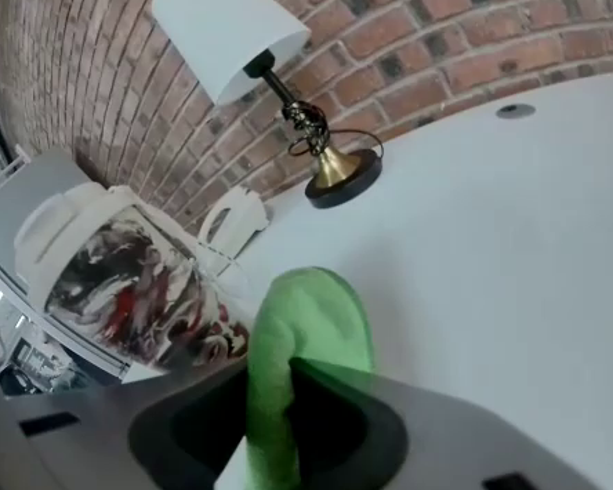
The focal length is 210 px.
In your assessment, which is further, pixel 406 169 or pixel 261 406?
pixel 406 169

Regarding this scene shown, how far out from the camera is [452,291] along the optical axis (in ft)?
0.433

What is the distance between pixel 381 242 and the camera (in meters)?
0.205

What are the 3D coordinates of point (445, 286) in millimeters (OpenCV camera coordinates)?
(101, 29, 138)

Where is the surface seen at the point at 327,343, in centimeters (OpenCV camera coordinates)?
(1.2, 4.9, 9.8)

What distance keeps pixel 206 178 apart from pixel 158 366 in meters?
0.568

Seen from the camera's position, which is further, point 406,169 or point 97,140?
point 97,140

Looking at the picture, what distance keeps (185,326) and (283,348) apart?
55mm

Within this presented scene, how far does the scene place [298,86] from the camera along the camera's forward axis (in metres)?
0.335

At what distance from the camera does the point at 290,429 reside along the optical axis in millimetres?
81

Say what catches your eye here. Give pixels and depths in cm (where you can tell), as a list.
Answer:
- counter (550, 245)
- drink container (130, 267): 7.8 cm

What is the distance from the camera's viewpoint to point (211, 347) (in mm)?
106

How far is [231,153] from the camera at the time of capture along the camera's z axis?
0.471 metres

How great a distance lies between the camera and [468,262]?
138 mm

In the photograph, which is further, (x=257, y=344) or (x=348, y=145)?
(x=348, y=145)

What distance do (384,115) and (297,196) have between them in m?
0.230

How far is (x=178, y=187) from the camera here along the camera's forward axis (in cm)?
59.4

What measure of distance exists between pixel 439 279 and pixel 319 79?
0.372 m
